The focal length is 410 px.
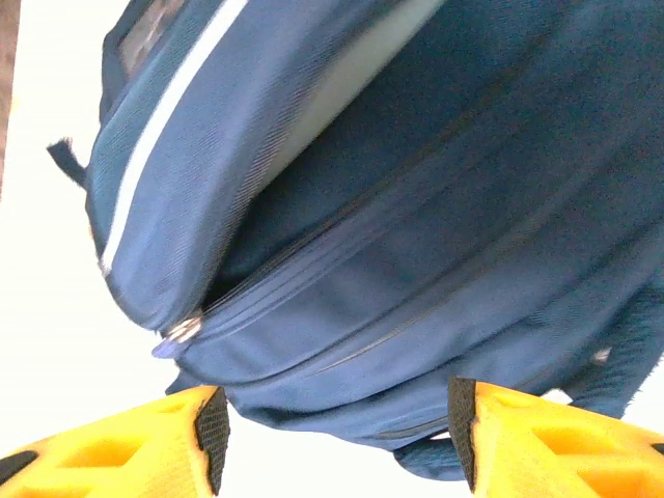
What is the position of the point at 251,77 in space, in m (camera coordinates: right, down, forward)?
(-0.023, -0.047, 0.110)

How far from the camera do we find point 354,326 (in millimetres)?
155

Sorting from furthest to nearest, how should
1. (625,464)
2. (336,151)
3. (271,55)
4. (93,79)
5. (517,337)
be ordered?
(93,79), (517,337), (336,151), (271,55), (625,464)

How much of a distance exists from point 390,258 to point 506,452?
0.290 feet

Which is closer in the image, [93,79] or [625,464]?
[625,464]

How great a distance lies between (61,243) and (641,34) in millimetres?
530

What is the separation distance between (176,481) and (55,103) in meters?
0.561

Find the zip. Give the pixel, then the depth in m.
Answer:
[182,332], 0.156 m

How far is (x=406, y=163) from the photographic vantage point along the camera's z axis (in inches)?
5.57

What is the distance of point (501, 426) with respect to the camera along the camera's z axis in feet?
0.228

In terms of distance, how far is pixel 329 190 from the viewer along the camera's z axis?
143 mm

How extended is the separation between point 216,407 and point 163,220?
69 millimetres

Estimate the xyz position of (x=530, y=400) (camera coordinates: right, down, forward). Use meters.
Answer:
(0.038, 0.030, 0.078)

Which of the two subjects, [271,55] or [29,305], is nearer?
[271,55]

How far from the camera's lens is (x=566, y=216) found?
0.155 meters

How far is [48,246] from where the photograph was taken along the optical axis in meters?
0.468

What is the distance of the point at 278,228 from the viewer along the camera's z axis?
0.482ft

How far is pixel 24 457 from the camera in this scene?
6.2 cm
